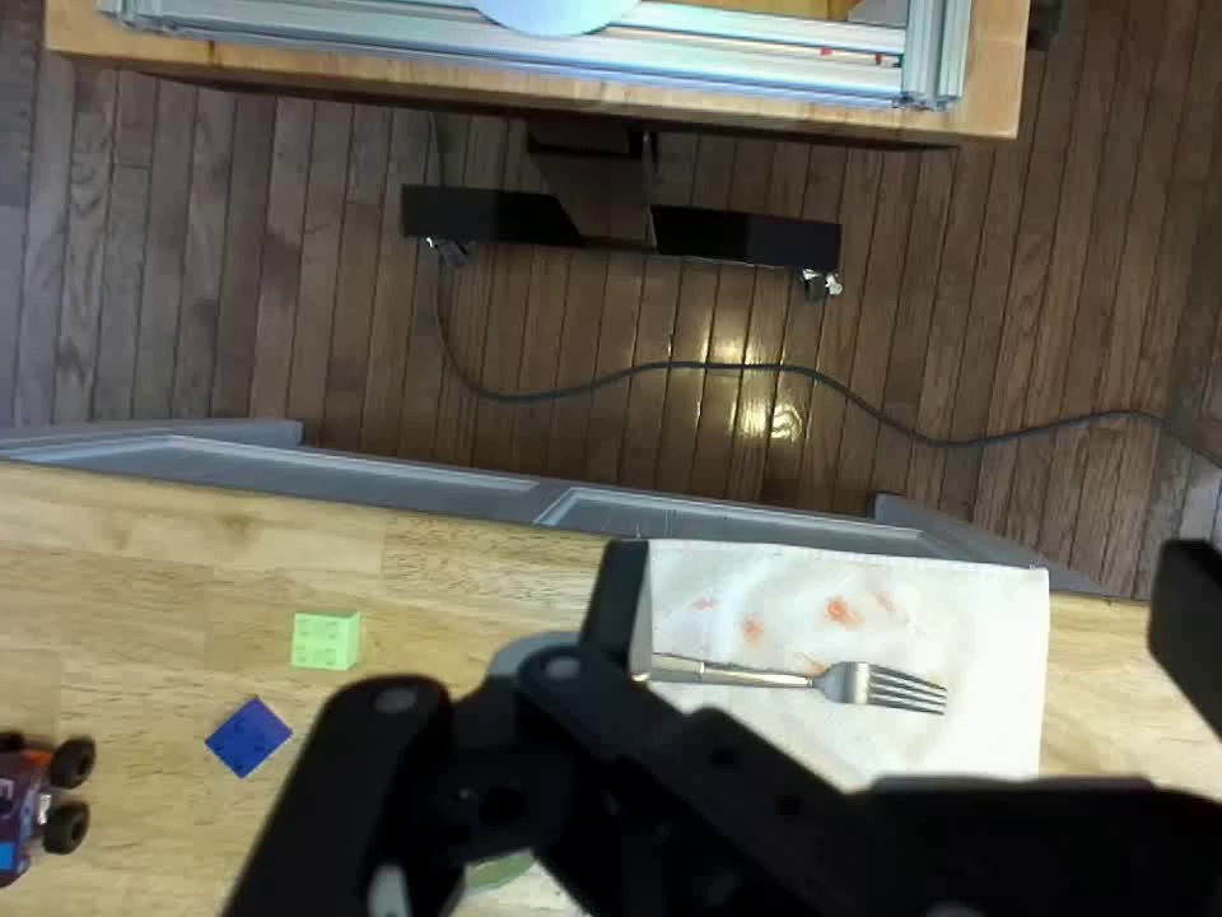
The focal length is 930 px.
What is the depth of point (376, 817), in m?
0.090
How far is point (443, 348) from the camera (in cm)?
143.2
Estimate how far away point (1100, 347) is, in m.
1.483
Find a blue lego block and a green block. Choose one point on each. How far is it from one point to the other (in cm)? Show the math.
Blue lego block: pixel (250, 734), depth ≈ 56.2 cm
Green block: pixel (323, 632), depth ≈ 56.1 cm
Gap in the image plane ≈ 7.6 cm
Depth gap = 56.2 - 56.1 = 0.1 cm
Distance = √(gap in the image plane² + depth gap²) = √(7.6² + 0.1²) = 7.6 cm
